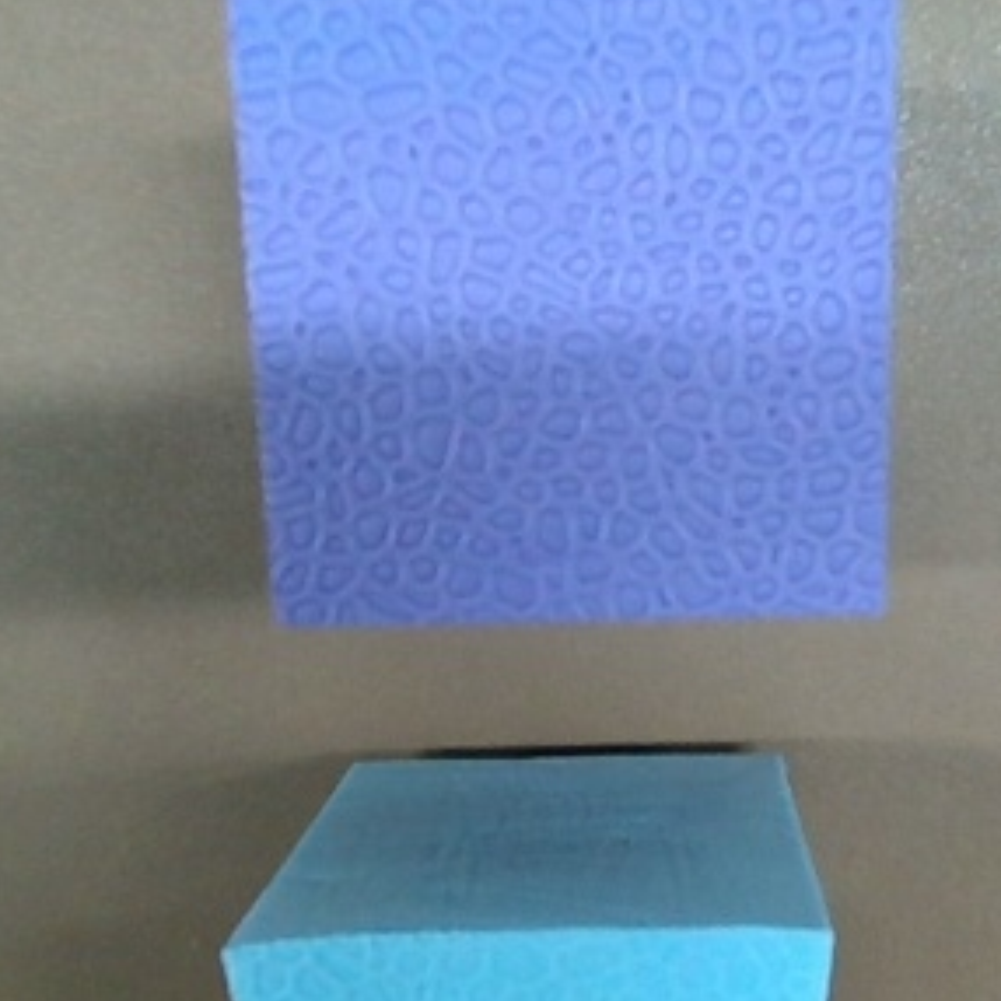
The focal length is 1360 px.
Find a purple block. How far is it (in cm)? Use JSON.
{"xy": [565, 292], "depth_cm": 13.3}
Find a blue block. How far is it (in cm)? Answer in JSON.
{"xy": [530, 953], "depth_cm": 13.6}
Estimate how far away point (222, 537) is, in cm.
18.9
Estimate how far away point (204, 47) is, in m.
0.174
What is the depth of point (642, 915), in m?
0.139
